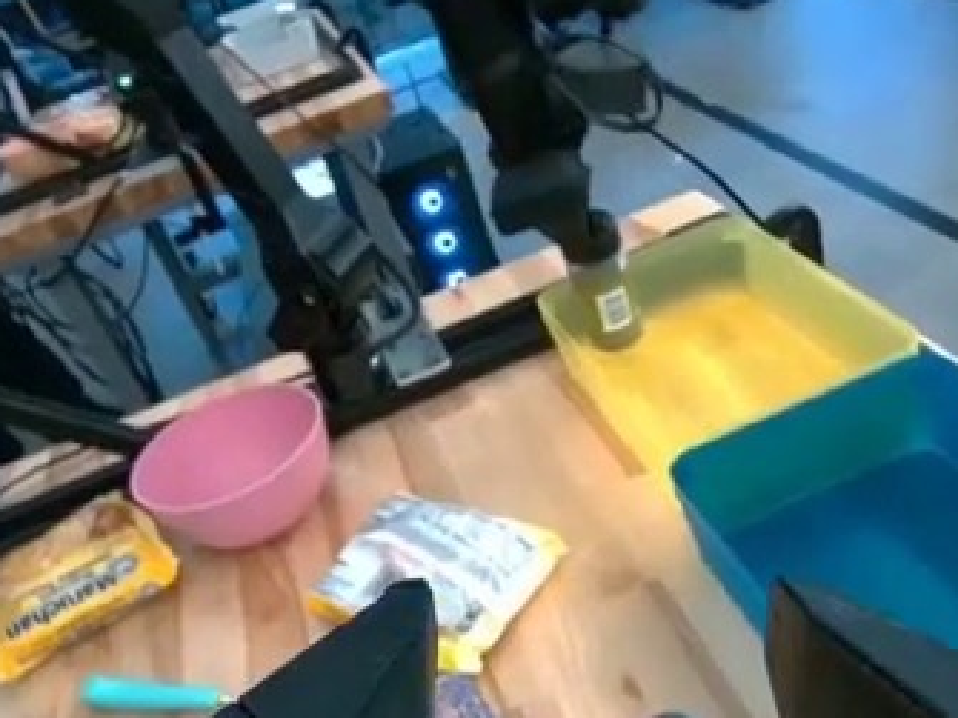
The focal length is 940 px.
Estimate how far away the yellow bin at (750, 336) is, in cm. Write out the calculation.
Actual size ~ 20.2 cm
Edges: (583, 397), (823, 269)
Size in pixels = sqrt((823 - 583)**2 + (397 - 269)**2) = 272 px
Distance from the camera = focal length * actual size / size in pixels = 940 * 20.2 / 272 = 69.8 cm
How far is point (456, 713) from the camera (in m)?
0.48
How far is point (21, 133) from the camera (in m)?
1.67
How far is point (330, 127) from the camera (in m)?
1.64
